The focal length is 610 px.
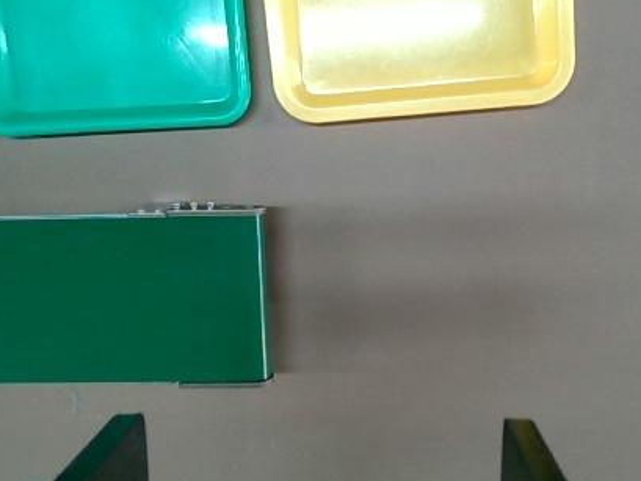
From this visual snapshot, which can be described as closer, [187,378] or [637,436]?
[187,378]

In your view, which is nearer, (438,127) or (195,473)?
(438,127)

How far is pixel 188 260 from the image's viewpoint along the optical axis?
0.53 metres

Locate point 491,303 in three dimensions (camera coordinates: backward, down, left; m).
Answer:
(-0.582, 0.061, -0.167)

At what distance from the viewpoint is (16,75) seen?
580 millimetres

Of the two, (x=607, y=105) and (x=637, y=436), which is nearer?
(x=607, y=105)

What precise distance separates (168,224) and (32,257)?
123 mm

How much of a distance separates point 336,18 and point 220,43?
108mm

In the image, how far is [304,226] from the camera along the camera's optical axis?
58.3cm

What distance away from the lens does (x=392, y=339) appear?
600mm

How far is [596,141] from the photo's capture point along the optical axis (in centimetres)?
54.0

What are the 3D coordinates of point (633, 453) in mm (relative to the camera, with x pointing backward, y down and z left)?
(-602, 218, -320)

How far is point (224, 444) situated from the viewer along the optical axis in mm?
640

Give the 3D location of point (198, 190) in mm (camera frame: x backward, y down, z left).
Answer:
(-586, -48, 115)

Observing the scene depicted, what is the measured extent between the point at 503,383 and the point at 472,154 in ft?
0.76

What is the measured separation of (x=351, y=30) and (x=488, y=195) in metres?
0.20

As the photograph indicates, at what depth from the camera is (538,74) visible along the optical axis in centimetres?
52.7

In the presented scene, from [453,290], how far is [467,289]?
0.045 feet

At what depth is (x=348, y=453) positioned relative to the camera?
630mm

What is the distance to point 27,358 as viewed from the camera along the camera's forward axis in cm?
56.0

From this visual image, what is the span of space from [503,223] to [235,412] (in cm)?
32.8
